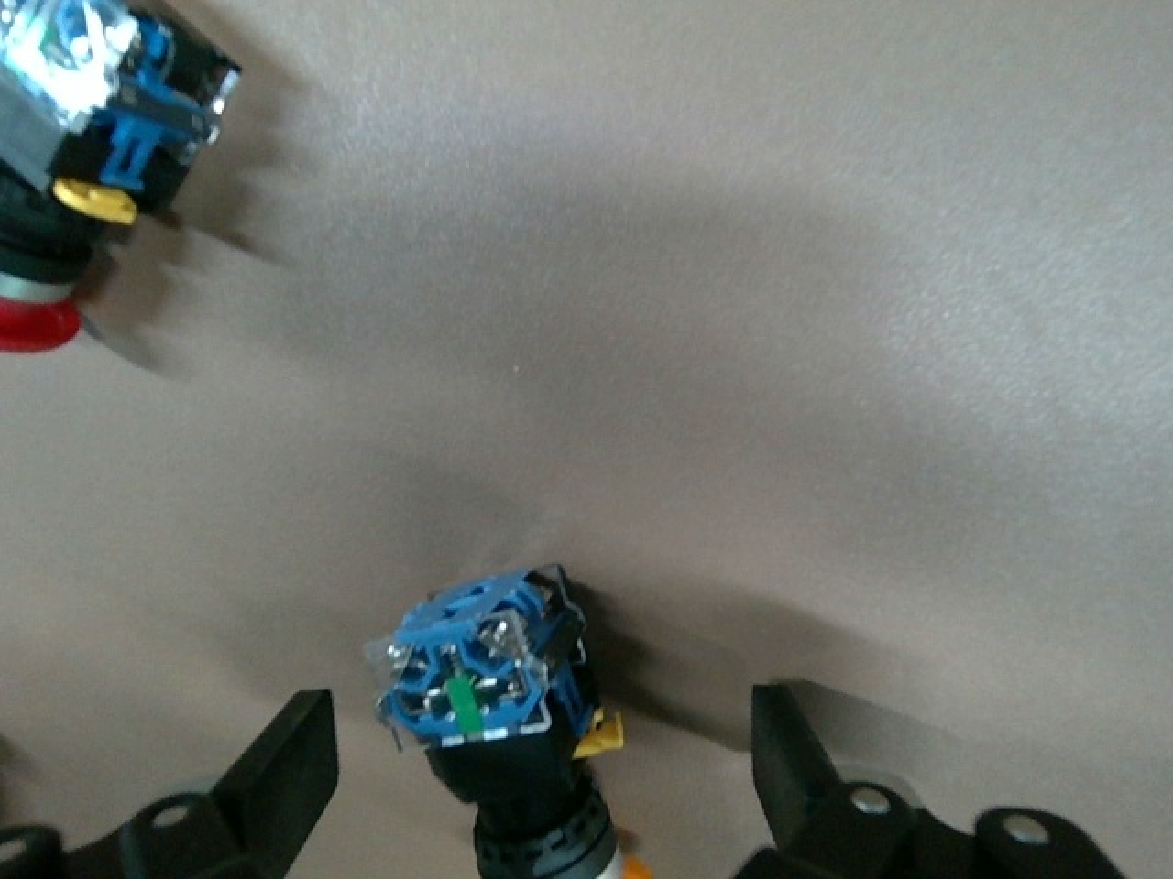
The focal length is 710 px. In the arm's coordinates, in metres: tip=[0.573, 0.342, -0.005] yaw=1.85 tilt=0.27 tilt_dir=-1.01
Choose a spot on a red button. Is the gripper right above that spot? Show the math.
Red button: at (30, 328)
Where the gripper would land: (543, 700)
Gap right in the picture ~ -0.106 m
Gap up in the picture ~ 0.087 m
Picture right, in the arm's axes = (cos(yaw), sin(yaw)) = (cos(1.85), sin(1.85)) = (-0.276, 0.961)
Picture up, in the arm's axes = (-sin(yaw), cos(yaw)) = (-0.961, -0.276)
Move = gap right * picture right + gap up * picture up = -0.106 * (-0.276, 0.961) + 0.087 * (-0.961, -0.276) = (-0.054, -0.126) m
Target = tip + move = (0.573, 0.342) + (-0.054, -0.126) = (0.519, 0.216) m
Distance to move = sqrt((-0.054)**2 + (-0.126)**2) = 0.137 m
Lined up (within 0.02 m)? 0.137 >= 0.02, so no
